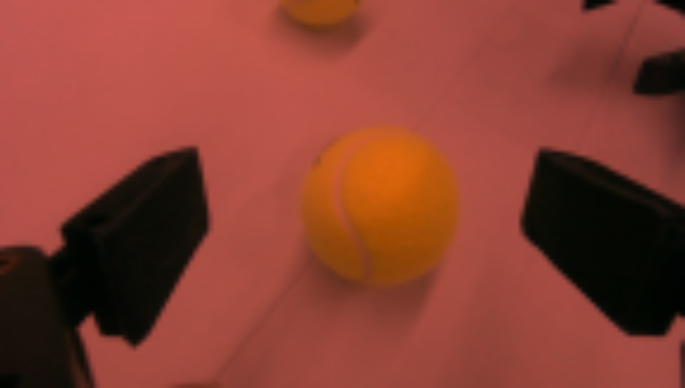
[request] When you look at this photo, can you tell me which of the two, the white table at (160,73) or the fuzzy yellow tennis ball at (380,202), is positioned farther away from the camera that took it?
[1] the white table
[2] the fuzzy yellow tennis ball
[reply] 1
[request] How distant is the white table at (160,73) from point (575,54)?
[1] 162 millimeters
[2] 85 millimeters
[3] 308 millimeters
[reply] 3
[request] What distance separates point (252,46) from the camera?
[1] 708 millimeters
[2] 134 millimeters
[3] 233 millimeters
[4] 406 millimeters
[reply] 3
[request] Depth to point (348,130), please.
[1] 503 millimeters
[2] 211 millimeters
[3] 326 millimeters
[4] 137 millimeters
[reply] 2
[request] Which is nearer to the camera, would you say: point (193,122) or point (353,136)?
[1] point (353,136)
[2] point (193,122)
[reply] 1
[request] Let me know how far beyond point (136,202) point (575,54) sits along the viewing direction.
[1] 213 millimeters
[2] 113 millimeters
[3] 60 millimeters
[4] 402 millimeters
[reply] 1
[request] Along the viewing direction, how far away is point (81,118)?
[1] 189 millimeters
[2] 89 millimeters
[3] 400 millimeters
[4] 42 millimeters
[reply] 1
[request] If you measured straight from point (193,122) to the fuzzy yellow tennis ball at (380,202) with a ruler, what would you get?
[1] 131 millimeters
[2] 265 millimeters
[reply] 1
